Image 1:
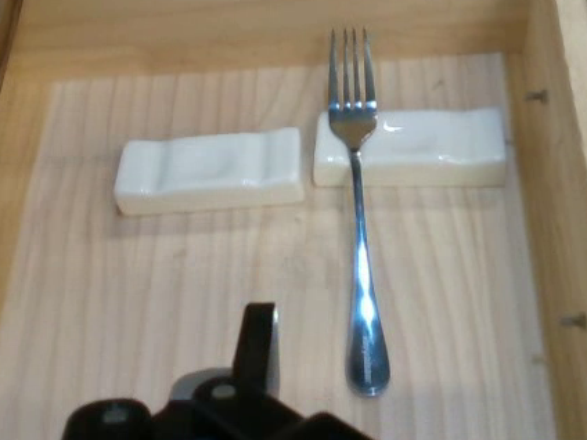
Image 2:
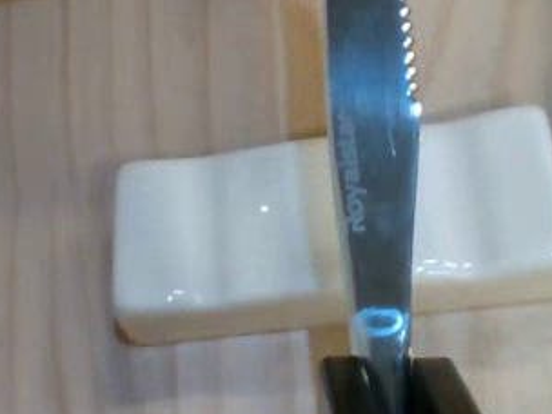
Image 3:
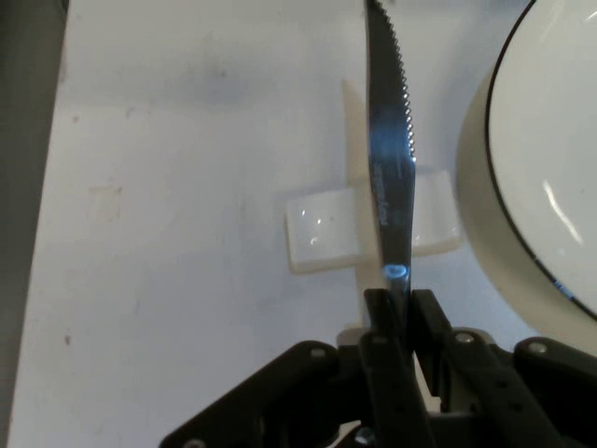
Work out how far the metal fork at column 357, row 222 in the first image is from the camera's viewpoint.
The camera is 45.4 cm from the metal fork at column 357, row 222 in the first image.
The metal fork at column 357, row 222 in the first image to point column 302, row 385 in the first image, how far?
It's about 9.2 cm.
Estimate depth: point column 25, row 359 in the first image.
About 45.1 cm.
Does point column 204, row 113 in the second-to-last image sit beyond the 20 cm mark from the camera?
yep
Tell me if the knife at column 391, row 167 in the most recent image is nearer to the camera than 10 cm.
nope
